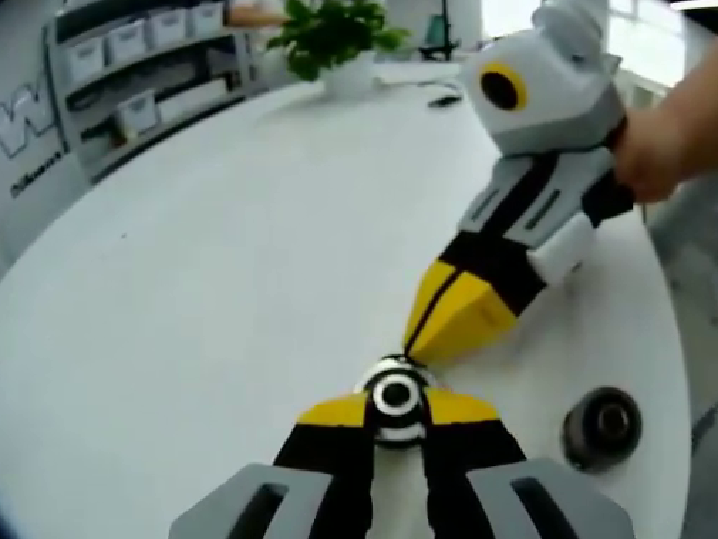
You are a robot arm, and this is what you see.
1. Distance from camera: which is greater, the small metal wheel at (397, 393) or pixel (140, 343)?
Pixel (140, 343).
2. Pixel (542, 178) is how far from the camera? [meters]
0.118 meters.
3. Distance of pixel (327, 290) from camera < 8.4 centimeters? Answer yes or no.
No.
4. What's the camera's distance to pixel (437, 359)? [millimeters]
134 millimeters.
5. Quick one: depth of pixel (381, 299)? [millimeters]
191 millimeters.
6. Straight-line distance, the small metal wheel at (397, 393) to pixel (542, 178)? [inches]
4.7 inches.
